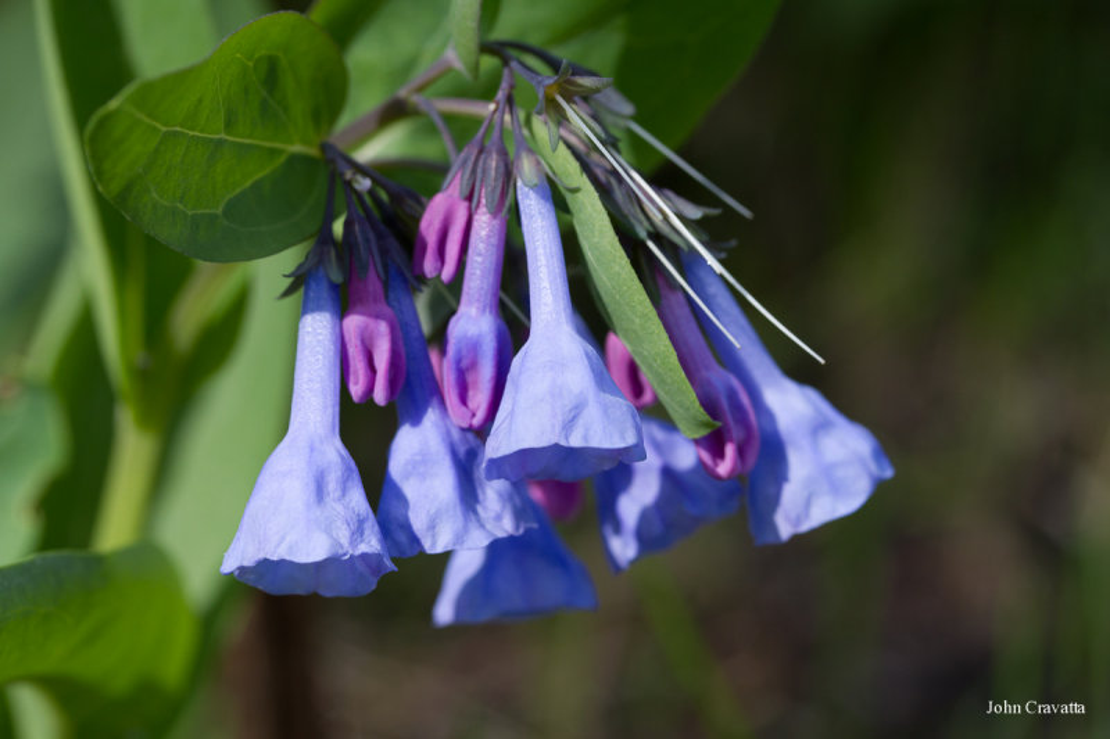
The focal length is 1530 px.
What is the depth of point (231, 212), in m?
0.118
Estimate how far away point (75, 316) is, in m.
0.167
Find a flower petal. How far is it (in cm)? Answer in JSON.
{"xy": [788, 430], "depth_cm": 12.0}
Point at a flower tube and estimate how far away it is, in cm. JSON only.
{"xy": [311, 481], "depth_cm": 10.6}
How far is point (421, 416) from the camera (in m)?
0.115
